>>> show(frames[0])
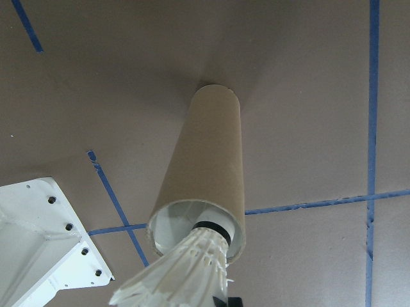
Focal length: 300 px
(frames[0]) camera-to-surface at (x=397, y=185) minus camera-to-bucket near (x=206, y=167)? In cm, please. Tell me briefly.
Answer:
by 21.6 centimetres
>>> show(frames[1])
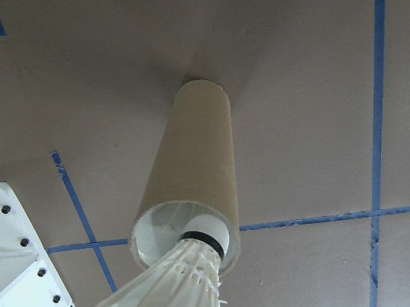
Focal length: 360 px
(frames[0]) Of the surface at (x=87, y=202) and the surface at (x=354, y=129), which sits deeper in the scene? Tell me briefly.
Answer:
Probably the surface at (x=87, y=202).
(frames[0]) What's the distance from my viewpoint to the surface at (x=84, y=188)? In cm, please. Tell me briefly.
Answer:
About 48.9 centimetres from the camera.
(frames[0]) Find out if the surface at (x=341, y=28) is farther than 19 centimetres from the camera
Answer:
Yes.
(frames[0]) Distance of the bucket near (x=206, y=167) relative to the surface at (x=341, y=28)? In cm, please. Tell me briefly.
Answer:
About 24.9 centimetres.
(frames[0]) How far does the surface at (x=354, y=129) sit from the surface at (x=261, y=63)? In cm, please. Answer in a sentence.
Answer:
The distance is about 15.4 centimetres.
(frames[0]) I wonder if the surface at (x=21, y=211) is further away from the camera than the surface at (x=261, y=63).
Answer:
Yes.
